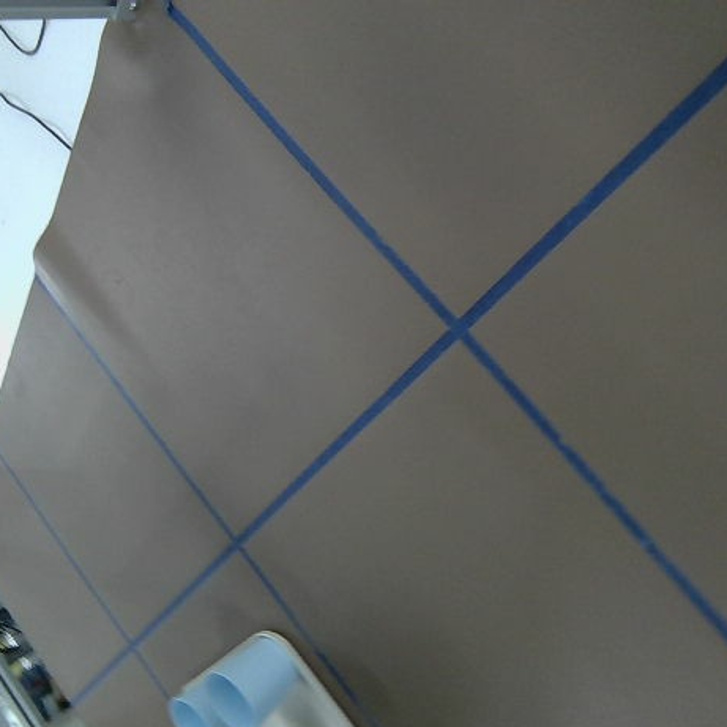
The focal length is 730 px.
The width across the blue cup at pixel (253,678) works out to 9.9 centimeters.
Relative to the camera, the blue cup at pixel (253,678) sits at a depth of 75.0 centimeters.
